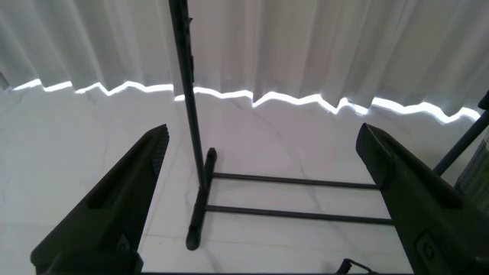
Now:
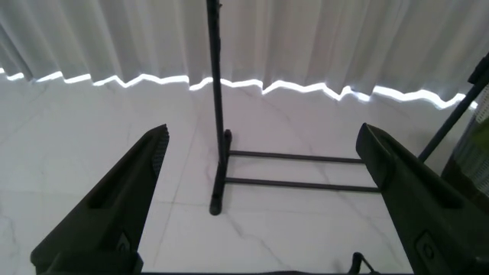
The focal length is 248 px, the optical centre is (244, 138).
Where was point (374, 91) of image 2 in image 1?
[373, 103]
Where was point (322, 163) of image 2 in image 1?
[314, 187]
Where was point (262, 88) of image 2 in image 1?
[253, 100]
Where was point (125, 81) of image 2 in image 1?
[109, 89]
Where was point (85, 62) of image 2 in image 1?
[64, 68]
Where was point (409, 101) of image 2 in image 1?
[409, 115]
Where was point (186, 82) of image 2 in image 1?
[171, 91]
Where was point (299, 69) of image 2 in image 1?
[293, 80]
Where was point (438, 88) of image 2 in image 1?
[441, 102]
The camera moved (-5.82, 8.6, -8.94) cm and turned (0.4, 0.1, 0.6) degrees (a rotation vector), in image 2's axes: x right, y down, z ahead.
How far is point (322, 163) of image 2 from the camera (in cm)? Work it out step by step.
In image 1: (314, 187)
Lens distortion: small
Corrected for the turn = (314, 187) rotated by (-0.4, -0.1, -0.6) degrees = (314, 188)
Parallax in y = 188 − 163 = 25 px
Pixels from centre = 188 − 138 = 50 px
Depth = (focal length × move down − pixels from centre × move ahead) ÷ parallax = (248 × 8.6 − 50 × (-8.94)) ÷ 25 = (2132.8 − (-447)) ÷ 25 = 2579.8 ÷ 25 = 103.2 cm
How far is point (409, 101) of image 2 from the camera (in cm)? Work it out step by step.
In image 1: (409, 115)
Lens distortion: small
Corrected for the turn = (409, 115) rotated by (-0.4, -0.1, -0.6) degrees = (408, 115)
Parallax in y = 115 − 101 = 14 px
Pixels from centre = 115 − 138 = -23 px
Depth = (focal length × move down − pixels from centre × move ahead) ÷ parallax = (248 × 8.6 − (-23) × (-8.94)) ÷ 14 = (2132.8 − 205.62) ÷ 14 = 1927.18 ÷ 14 = 137.7 cm
